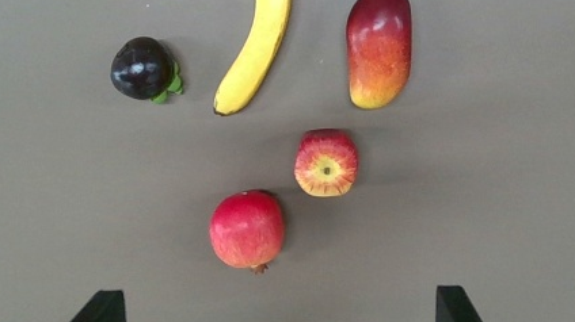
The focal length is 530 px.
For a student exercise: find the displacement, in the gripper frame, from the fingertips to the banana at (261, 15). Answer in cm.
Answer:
Left: 4.5 centimeters, up: 11.5 centimeters, forward: 36.0 centimeters.
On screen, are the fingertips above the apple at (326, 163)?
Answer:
No.
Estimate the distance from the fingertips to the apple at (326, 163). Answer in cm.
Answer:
Approximately 34.8 centimeters.
